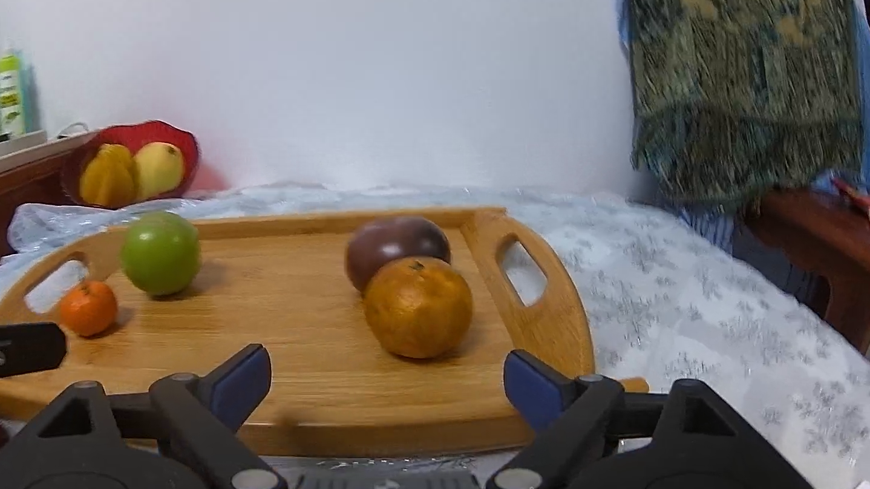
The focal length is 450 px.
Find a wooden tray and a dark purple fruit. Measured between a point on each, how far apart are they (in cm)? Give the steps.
Wooden tray: at (303, 391), depth ≈ 20.6 cm
Dark purple fruit: at (394, 244), depth ≈ 26.3 cm
Offset in the image plane ≈ 8.3 cm
Depth offset = 26.3 - 20.6 = 5.7 cm
Total distance = √(offset in the image plane² + depth offset²) = √(8.3² + 5.7²) = 10.1 cm
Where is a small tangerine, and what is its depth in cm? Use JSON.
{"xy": [89, 308], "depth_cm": 23.4}
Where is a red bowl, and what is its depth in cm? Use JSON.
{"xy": [128, 164], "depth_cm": 51.7}
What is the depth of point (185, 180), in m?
0.582
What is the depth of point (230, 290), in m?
0.302
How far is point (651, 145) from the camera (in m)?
0.562
